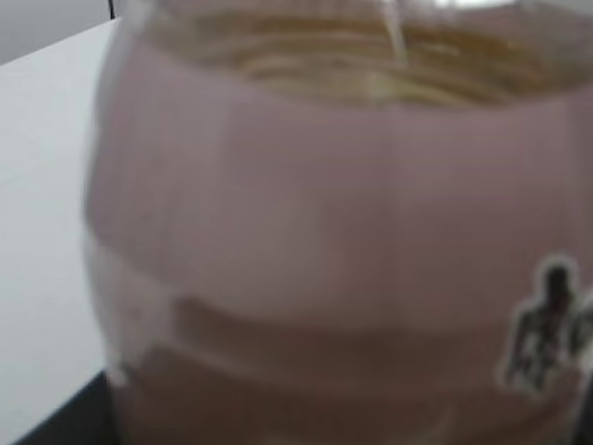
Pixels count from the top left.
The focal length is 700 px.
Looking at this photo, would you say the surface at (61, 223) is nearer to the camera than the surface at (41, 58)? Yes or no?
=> yes
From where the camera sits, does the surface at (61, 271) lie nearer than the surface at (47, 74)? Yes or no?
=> yes
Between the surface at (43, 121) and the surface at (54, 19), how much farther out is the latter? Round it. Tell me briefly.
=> Around 18 centimetres, I think.
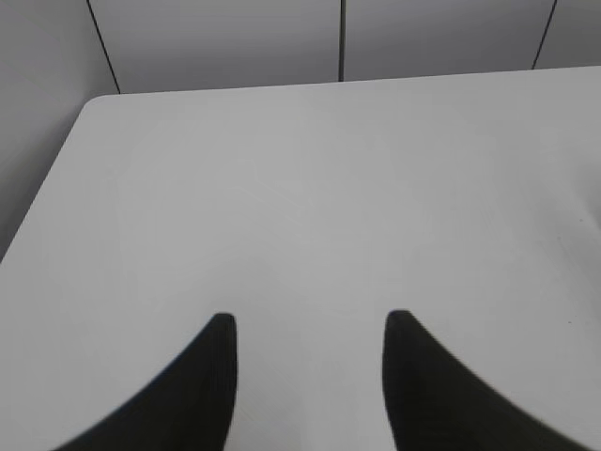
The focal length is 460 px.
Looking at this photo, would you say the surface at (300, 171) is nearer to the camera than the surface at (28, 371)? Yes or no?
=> no
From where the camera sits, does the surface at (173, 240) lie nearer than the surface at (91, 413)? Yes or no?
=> no
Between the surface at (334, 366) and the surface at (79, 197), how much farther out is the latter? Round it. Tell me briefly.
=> Around 16 centimetres, I think.
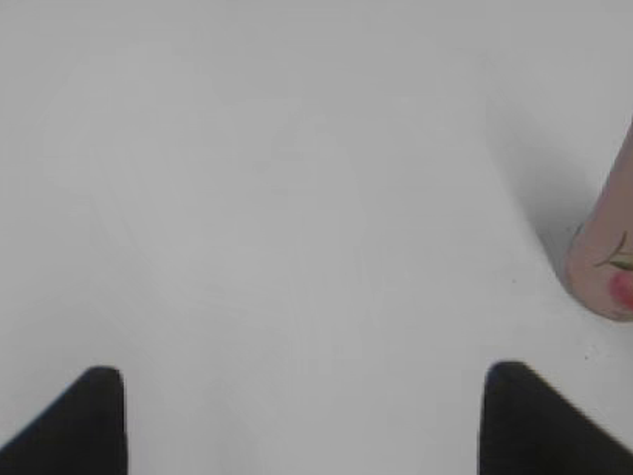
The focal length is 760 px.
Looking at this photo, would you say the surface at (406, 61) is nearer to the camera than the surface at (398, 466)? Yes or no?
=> no
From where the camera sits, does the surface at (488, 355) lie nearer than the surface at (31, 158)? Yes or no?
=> yes
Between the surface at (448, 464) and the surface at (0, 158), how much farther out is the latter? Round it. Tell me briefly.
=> Around 13 centimetres, I think.
